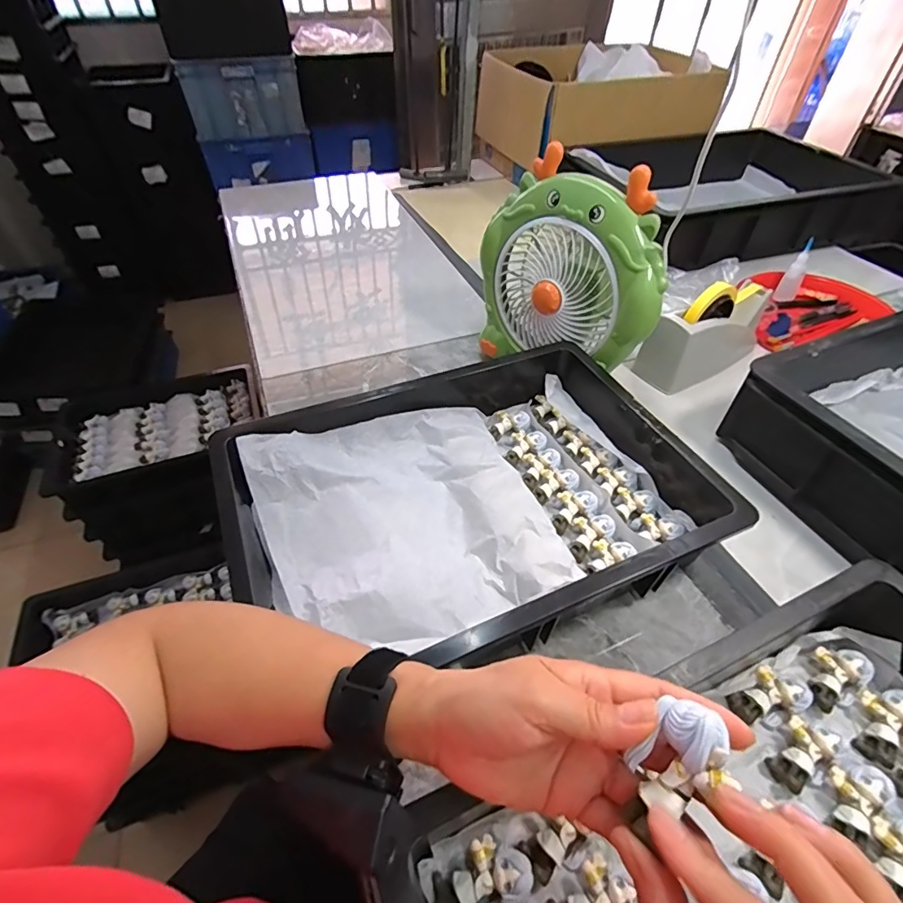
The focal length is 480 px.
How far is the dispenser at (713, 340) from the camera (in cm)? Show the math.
Opposite edges: (636, 376), (769, 293)
True size ≈ 23.1 cm
Size in pixels = √((769 - 636)² + (376 - 293)²) = 157 px
Depth = focal length × true size / size in pixels = 480 × 23.1 / 157 = 70.6 cm
